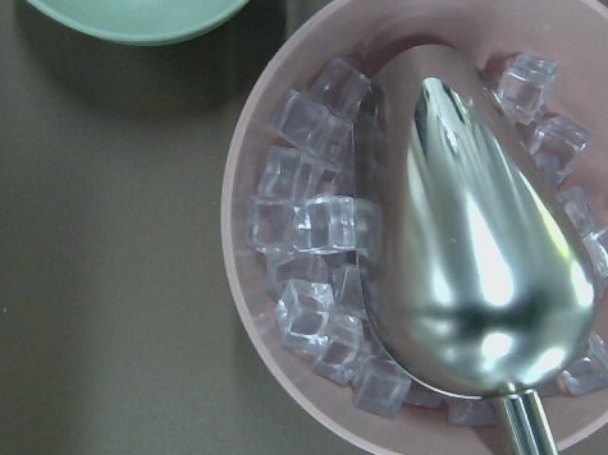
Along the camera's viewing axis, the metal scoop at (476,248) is 23 cm out.
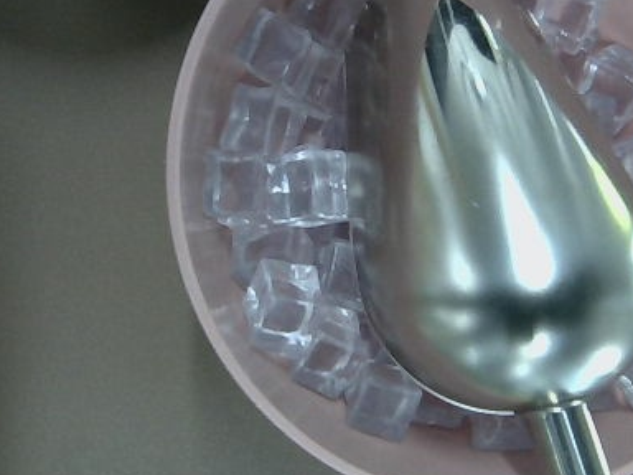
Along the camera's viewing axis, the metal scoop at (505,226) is 22 cm out.
